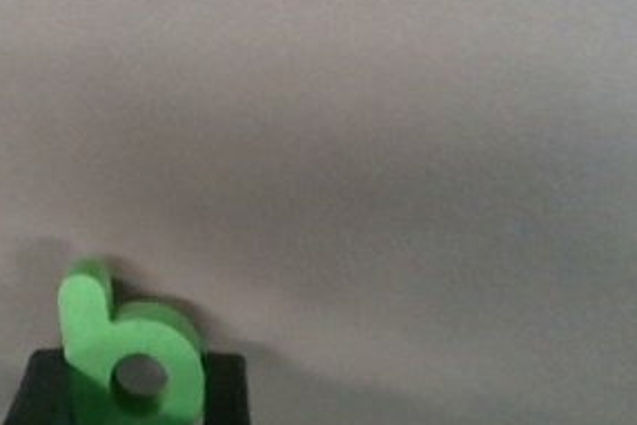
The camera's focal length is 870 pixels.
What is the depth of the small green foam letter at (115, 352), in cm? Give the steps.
Real size ≈ 2.4 cm
Edges: (66, 360), (198, 341)
Apparent size = sqrt((198 - 66)^2 + (360 - 341)^2) = 133 px
Distance from the camera = focal length * real size / apparent size = 870 * 2.4 / 133 = 15.7 cm
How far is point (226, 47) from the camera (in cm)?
15.6
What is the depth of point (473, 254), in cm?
16.3
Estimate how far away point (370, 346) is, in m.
0.17
